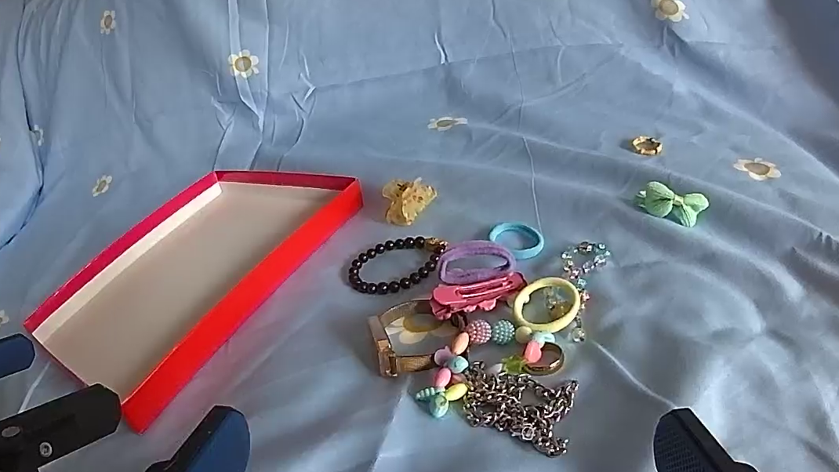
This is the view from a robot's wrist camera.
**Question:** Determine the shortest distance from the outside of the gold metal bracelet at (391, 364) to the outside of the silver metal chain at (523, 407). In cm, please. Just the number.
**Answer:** 2.1

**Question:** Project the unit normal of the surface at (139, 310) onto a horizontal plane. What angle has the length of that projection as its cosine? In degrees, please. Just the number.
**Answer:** 88

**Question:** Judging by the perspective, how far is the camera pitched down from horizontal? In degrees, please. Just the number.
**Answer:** 32

